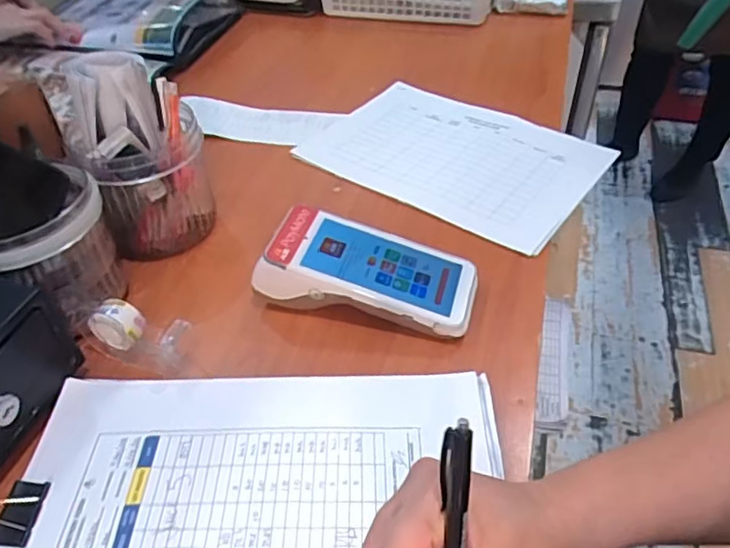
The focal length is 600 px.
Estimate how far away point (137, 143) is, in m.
0.482
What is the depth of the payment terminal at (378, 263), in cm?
49.0
